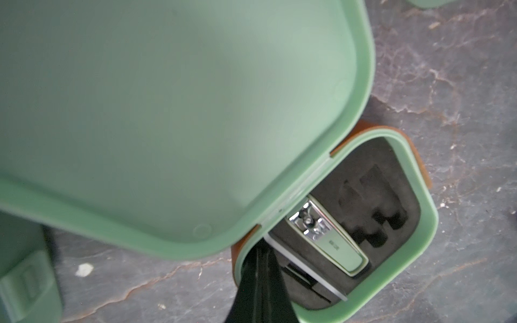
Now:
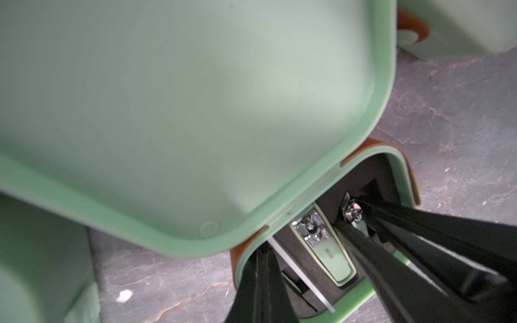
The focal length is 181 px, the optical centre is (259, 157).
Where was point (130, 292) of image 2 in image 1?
[90, 266]
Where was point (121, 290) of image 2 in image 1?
[80, 263]
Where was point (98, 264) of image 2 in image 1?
[50, 232]
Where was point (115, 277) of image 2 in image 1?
[71, 249]
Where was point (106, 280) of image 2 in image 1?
[61, 251]
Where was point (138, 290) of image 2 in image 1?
[99, 264]
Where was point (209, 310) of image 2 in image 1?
[182, 292]
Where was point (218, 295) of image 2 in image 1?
[190, 276]
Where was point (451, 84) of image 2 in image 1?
[456, 41]
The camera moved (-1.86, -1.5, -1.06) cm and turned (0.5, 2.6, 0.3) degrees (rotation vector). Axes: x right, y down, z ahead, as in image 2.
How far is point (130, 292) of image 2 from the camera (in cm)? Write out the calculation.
Same point in image 1: (90, 266)
Lens distortion: small, but non-square pixels can throw off triangulation
Depth by eye ≈ 9.5 cm
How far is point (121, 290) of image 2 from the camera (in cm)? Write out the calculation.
Same point in image 1: (80, 263)
Lens distortion: small, but non-square pixels can throw off triangulation
Depth by eye ≈ 9.3 cm
